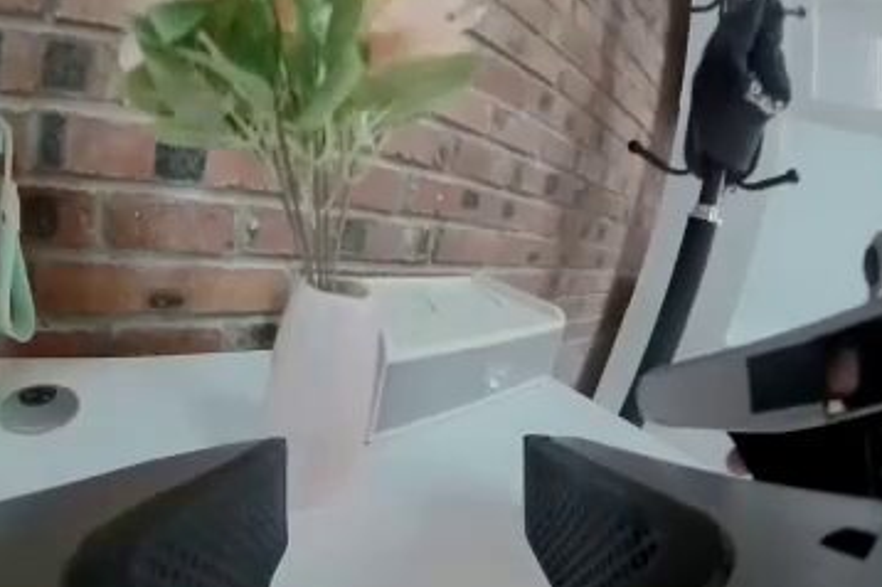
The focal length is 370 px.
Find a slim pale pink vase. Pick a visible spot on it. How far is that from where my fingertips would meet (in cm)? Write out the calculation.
Where the fingertips would meet: at (423, 437), depth ≈ 11.0 cm
Slim pale pink vase: at (328, 336), depth ≈ 16.2 cm
Forward = object depth - fingertip depth = 16.2 - 11.0 = 5.2 cm
Right of the fingertips ≈ -3.9 cm
Down from the fingertips ≈ -2.2 cm
Distance = √(forward² + right² + down²) = √(5.2² + (-3.9)² + (-2.2)²) = 6.9 cm
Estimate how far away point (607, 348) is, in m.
1.036
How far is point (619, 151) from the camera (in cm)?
71.9
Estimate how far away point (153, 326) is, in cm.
30.3
